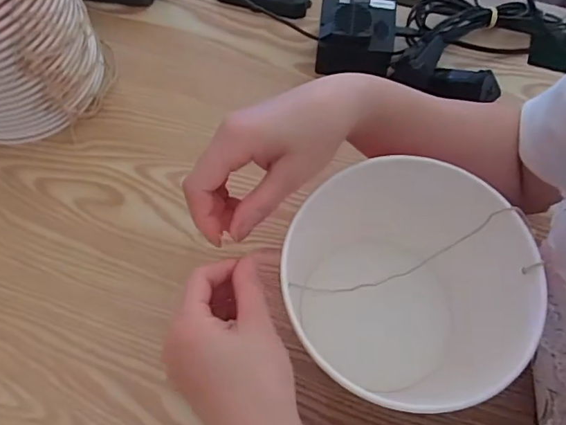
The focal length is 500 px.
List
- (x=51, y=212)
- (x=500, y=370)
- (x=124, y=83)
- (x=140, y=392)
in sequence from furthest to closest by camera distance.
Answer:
(x=124, y=83) → (x=51, y=212) → (x=140, y=392) → (x=500, y=370)

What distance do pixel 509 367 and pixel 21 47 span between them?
41.8 centimetres

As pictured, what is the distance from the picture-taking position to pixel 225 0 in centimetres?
56.3

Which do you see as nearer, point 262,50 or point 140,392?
point 140,392

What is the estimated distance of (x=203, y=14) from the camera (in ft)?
1.832

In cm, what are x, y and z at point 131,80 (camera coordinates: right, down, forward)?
(-16.1, -13.9, 52.4)

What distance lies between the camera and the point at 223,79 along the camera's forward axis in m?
0.522

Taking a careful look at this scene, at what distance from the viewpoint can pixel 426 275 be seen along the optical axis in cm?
42.1

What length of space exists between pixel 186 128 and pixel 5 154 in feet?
0.581

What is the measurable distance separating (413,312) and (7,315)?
34.6 cm

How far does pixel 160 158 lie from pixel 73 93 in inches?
3.88

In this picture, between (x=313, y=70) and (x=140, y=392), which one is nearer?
(x=140, y=392)

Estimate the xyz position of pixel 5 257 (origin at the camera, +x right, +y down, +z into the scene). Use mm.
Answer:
(-249, 41, 444)

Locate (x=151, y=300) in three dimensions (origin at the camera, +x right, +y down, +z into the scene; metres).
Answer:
(-0.115, 0.077, 0.434)

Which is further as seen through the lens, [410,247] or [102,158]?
[102,158]

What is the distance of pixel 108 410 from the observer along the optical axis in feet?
1.310

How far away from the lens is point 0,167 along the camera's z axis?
1.569 feet

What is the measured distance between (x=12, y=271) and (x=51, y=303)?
0.048 m

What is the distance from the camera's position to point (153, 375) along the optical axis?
40.9 centimetres

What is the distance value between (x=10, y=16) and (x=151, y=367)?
0.964 feet

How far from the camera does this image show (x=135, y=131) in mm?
498

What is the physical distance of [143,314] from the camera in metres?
0.429

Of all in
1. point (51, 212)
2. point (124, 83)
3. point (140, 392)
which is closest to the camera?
point (140, 392)
